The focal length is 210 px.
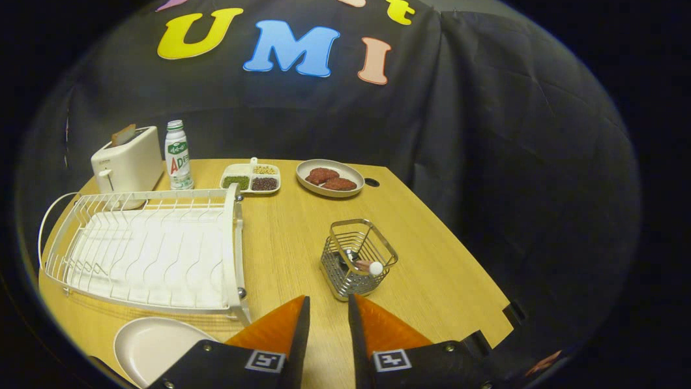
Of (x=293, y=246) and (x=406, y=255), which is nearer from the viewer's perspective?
(x=293, y=246)

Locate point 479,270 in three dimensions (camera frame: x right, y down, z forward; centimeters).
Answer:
(31.9, 19.2, 40.0)

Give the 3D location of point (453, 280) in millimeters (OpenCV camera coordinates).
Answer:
(222, 192, 359)

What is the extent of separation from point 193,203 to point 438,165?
3.386 feet

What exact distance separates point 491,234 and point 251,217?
0.92 meters

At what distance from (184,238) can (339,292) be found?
0.28m

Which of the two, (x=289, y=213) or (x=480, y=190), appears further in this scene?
(x=480, y=190)

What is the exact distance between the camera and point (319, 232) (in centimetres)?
41.9

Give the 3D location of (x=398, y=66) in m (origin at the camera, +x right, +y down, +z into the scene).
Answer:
(0.272, -0.740, 0.860)

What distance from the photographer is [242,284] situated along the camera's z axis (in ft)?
0.80

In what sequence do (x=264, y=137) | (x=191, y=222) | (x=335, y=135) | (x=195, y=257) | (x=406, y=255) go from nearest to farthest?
(x=195, y=257) → (x=191, y=222) → (x=406, y=255) → (x=264, y=137) → (x=335, y=135)

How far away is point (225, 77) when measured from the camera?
1.972 ft

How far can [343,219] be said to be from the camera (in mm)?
479

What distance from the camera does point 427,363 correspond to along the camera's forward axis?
49 millimetres

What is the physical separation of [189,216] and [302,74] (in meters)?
0.74

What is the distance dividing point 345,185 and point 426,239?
270 mm

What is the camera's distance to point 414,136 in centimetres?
108.3

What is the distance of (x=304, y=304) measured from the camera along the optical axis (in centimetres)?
11.8

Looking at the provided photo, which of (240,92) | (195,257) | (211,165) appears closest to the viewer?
(195,257)

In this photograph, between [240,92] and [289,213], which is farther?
[240,92]

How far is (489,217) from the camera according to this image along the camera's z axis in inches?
30.64

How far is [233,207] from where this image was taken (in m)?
0.22

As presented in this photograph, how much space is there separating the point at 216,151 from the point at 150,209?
19.50 inches
